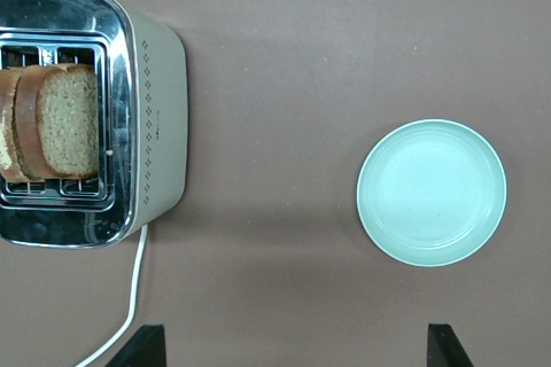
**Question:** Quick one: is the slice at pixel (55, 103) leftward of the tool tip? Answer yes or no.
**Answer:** Yes.

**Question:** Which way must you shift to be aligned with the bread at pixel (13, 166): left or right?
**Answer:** Left.

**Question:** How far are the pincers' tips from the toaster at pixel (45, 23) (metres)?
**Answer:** ~0.393 metres.

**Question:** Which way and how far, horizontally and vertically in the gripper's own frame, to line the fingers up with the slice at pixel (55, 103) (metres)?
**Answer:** Left by 0.227 metres / up by 0.096 metres.

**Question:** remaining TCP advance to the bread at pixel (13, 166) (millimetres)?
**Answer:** ~220 millimetres.

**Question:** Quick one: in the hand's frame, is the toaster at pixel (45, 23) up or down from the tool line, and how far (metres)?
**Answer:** Up by 0.170 metres.

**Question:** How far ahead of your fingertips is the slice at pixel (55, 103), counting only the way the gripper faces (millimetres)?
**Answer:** ~232 millimetres.

